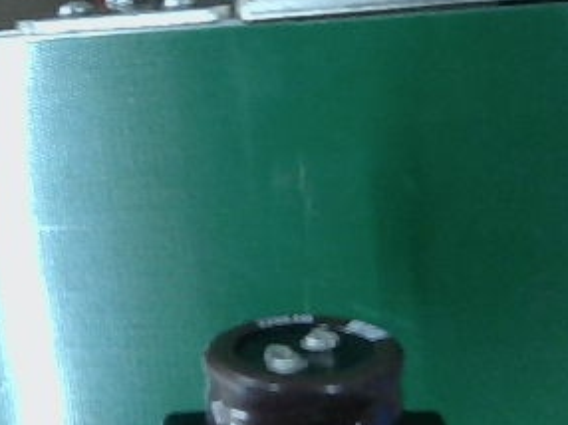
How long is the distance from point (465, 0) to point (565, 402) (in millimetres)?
89

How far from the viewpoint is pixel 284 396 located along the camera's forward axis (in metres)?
0.131

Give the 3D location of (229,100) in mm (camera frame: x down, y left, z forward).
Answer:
(-24, 12, 196)

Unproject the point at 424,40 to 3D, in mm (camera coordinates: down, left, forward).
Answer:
(-35, -29, 186)

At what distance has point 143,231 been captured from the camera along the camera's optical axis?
208 mm

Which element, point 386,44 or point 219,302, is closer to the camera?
point 386,44

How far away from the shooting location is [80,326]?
0.713ft

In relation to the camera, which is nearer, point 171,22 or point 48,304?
point 171,22

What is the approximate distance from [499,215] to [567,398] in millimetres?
43

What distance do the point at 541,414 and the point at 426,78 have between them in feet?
0.255

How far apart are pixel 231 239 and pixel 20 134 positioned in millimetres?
54

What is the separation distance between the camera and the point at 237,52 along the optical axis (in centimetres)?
19.3

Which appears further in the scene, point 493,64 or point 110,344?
point 110,344

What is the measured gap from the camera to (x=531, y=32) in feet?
0.599

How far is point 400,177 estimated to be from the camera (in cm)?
19.6

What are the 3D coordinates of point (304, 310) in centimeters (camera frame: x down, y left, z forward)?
(2.2, -0.5, 20.8)

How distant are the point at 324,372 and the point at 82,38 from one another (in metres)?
0.100

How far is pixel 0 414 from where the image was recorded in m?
0.227

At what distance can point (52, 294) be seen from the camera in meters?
0.216

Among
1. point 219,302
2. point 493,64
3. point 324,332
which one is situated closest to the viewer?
point 324,332

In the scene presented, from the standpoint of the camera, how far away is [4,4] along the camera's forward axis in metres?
0.264

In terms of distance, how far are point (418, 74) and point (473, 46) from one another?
0.012m

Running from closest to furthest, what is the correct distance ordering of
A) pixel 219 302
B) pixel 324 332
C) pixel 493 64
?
pixel 324 332, pixel 493 64, pixel 219 302
